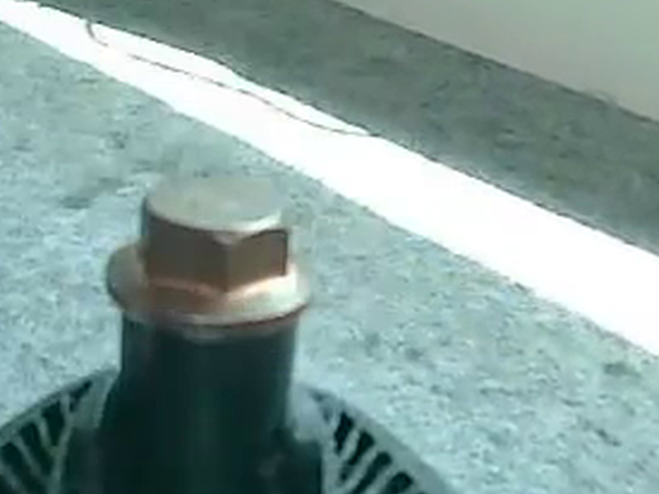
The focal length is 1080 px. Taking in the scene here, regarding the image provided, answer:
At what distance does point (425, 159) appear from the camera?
43.5cm

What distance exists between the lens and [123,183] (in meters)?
0.392

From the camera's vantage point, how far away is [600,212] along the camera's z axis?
1.369 ft

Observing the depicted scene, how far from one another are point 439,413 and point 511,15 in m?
0.253

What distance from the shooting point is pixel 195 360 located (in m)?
0.099

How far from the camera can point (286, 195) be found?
40.0cm

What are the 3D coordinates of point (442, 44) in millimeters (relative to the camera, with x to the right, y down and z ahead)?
(55, -99, 528)

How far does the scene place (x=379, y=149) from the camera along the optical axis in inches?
17.17

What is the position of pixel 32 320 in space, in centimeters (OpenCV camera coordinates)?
(-9.0, 2.2, 32.5)

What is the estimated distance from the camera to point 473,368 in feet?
1.096

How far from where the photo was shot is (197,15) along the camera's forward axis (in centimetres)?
52.3

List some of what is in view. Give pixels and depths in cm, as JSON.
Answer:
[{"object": "sleeved bolt", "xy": [214, 250], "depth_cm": 9.7}]

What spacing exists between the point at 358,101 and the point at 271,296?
37.3 centimetres

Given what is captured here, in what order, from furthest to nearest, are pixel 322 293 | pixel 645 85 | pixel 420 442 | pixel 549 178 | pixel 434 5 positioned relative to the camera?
pixel 434 5, pixel 645 85, pixel 549 178, pixel 322 293, pixel 420 442

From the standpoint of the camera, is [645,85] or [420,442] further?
[645,85]

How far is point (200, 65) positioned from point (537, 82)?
0.157 meters

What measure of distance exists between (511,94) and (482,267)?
0.139m

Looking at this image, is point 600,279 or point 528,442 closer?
point 528,442
